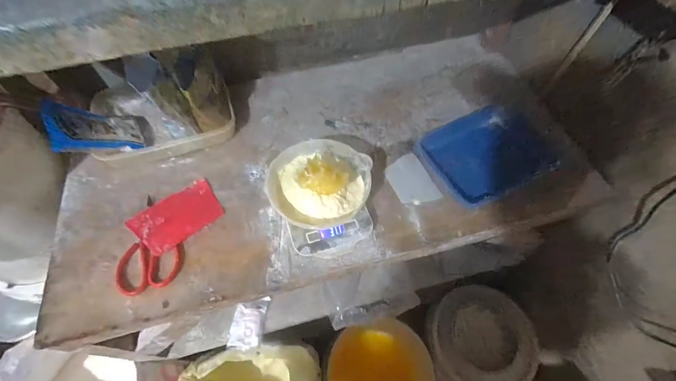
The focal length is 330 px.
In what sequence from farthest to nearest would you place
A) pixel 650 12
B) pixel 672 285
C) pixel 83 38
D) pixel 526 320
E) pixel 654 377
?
pixel 526 320 > pixel 654 377 > pixel 672 285 > pixel 650 12 > pixel 83 38

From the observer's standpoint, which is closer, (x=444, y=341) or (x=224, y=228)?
(x=224, y=228)

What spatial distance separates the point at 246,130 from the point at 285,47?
0.730 feet

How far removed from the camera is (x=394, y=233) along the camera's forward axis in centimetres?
57.2

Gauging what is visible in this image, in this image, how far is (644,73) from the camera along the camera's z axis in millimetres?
532

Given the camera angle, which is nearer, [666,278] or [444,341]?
[666,278]

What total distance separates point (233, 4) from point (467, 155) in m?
0.479

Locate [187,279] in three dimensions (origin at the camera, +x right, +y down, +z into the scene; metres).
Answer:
(-0.248, 0.147, 0.539)

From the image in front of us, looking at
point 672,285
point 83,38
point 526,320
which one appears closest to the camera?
point 83,38

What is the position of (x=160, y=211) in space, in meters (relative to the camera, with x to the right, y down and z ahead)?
(-0.324, 0.039, 0.597)

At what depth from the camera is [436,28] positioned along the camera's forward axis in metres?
0.834

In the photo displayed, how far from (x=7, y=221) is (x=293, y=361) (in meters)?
0.682

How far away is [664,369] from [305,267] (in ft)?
2.339

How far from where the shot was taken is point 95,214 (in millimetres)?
584

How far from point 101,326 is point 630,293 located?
0.949m

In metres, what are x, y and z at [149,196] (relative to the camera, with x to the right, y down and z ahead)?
(-0.357, 0.011, 0.617)

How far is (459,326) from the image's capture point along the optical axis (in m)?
0.981

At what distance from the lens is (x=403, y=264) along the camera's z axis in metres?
0.900

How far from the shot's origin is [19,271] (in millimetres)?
708

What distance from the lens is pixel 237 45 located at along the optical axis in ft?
2.322

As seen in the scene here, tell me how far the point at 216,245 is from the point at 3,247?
1.387 ft

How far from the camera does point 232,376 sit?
106.0cm

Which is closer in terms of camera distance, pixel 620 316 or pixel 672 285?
pixel 672 285
